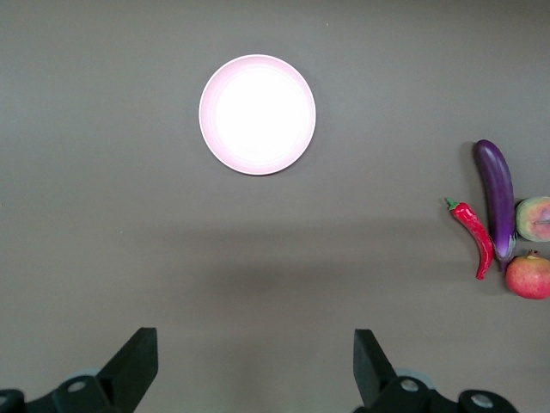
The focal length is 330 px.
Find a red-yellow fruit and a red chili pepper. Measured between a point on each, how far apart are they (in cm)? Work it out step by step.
Red-yellow fruit: at (528, 271), depth ≈ 57.3 cm
Red chili pepper: at (461, 210), depth ≈ 59.2 cm
Gap in the image plane ≈ 15.0 cm
Depth gap = 59.2 - 57.3 = 1.9 cm
Total distance = sqrt(gap in the image plane^2 + depth gap^2) = sqrt(15.0^2 + 1.9^2) = 15.1 cm
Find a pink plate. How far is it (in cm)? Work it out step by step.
Pixel: (256, 109)
Opposite edges: (257, 54), (257, 174)
Span in the image = 174 - 54 = 120 px
True span ≈ 19.8 cm
Depth = focal length * true span / span in the image = 330 * 19.8 / 120 = 54.5 cm
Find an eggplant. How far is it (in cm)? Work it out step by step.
Pixel: (493, 168)
Opposite edges: (487, 140), (511, 260)
Span in the image = sqrt((511 - 487)^2 + (260 - 140)^2) = 122 px
True span ≈ 22.3 cm
Depth = focal length * true span / span in the image = 330 * 22.3 / 122 = 60.3 cm
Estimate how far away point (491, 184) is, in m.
0.579
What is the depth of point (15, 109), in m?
0.580
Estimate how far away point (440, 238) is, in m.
0.622
